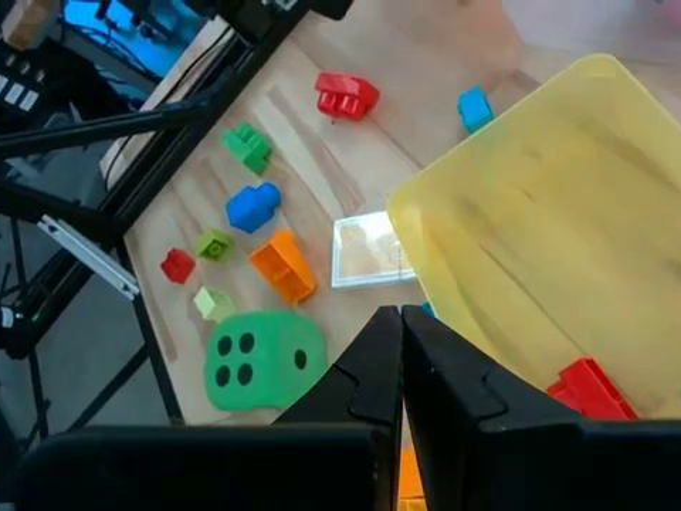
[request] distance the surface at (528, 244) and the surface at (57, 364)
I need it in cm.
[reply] 264.7cm
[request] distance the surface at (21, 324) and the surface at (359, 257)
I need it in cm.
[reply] 63.2cm
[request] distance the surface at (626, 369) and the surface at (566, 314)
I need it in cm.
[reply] 5.3cm
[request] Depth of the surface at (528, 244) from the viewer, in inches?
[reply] 14.2in
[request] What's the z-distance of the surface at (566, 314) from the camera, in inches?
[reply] 13.0in
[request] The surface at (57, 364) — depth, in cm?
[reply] 240.7cm
